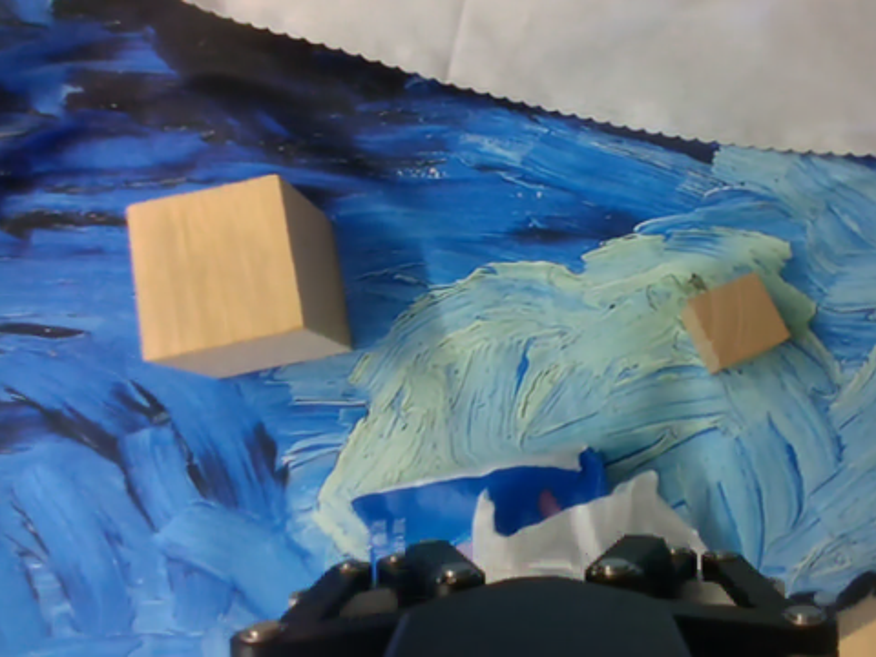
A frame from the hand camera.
need width of the large wooden cube
(A) 33.8 cm
(B) 70.3 cm
(C) 16.2 cm
(D) 7.8 cm
(D)
Measure the large wooden cube near x=234, y=274 to the pack near x=424, y=517, straight line.
(A) 11.1 cm
(B) 6.0 cm
(C) 3.3 cm
(A)
What's the depth of the large wooden cube in this frame?
(A) 13.7 cm
(B) 29.6 cm
(B)
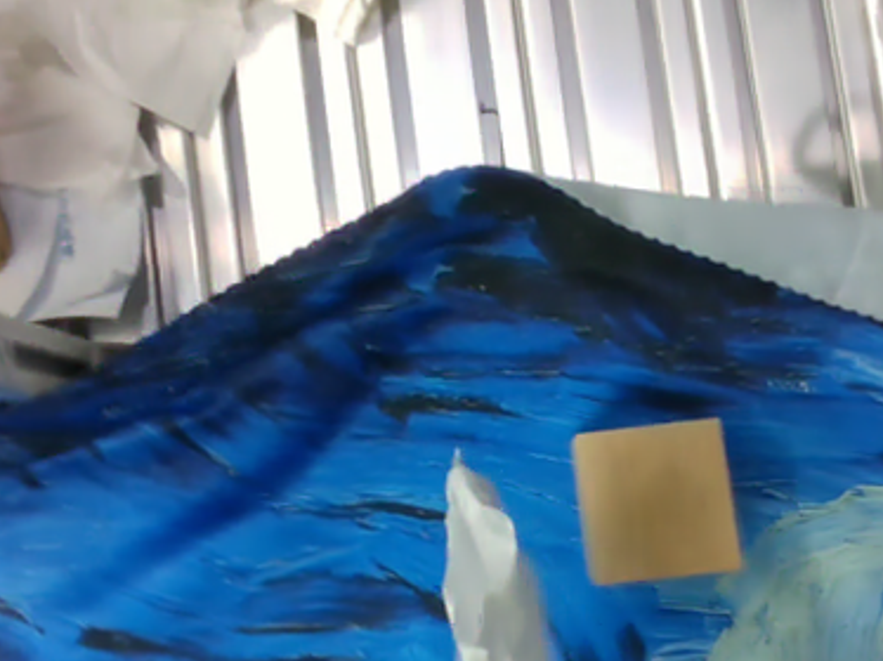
need width of the largest wooden cube
(A) 1.6 cm
(B) 5.9 cm
(C) 3.1 cm
(D) 0.9 cm
(B)
What's the depth of the largest wooden cube in this frame?
(A) 90.5 cm
(B) 41.3 cm
(B)
